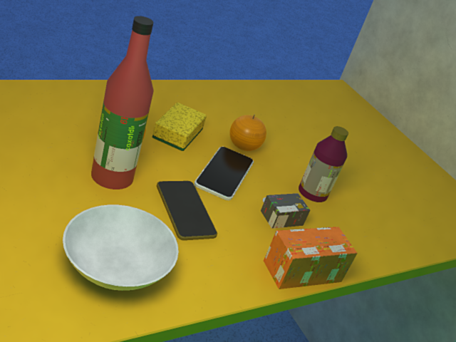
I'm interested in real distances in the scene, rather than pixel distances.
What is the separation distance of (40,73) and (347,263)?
224.3cm

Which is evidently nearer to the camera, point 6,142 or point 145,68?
point 145,68

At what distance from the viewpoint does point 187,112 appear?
48.39 inches

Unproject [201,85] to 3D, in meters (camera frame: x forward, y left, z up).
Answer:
(1.424, 0.065, 0.207)

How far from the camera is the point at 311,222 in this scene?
1103mm

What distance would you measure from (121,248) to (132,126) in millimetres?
198

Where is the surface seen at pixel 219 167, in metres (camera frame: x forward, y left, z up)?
(1.153, 0.016, 0.008)

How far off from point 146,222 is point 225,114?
0.48 m

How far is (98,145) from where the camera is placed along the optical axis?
990 millimetres

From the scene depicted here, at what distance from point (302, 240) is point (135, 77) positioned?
1.210 ft

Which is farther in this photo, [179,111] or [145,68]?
[179,111]

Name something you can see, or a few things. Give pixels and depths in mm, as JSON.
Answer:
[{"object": "phone", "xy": [224, 173], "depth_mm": 1140}]

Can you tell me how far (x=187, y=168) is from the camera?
44.66 inches

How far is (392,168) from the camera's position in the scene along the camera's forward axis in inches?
53.33

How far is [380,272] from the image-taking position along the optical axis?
104.1cm

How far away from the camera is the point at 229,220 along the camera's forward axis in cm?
104.2

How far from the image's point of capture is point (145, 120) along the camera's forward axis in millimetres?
972

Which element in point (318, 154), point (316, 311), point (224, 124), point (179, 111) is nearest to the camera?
point (318, 154)
